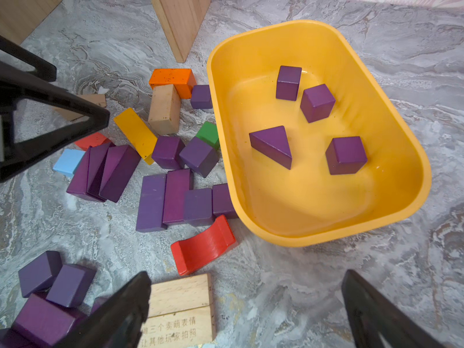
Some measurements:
> What is the remaining forward travel for the fingers to reach the tan wooden block at column 181, row 315?
3.9cm
> which direction should the robot hand go, and how much, to face the tan wooden block at column 181, row 315 straight on
5.6cm left, 9.8cm down
